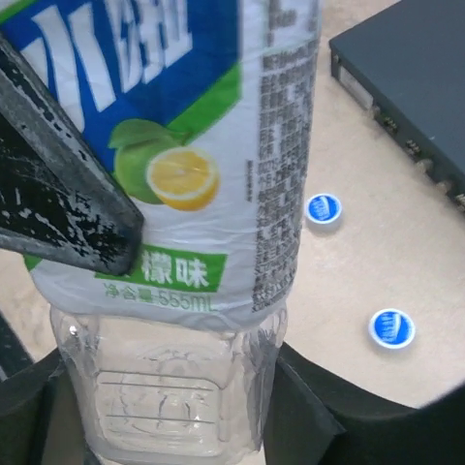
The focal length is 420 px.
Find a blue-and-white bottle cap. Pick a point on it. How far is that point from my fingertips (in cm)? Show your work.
Where the fingertips would meet: pixel (175, 341), depth ≈ 14.6 cm
Blue-and-white bottle cap: pixel (392, 328), depth ≈ 29.9 cm
Forward = object depth − fingertip depth = 29.9 − 14.6 = 15.3 cm
Right of the fingertips ≈ 15.3 cm
Down from the fingertips ≈ 2.9 cm
Distance = √(forward² + right² + down²) = √(15.3² + 15.3² + 2.9²) = 21.8 cm
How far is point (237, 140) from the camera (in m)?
0.065
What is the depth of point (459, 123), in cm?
31.8
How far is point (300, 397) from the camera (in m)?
0.086
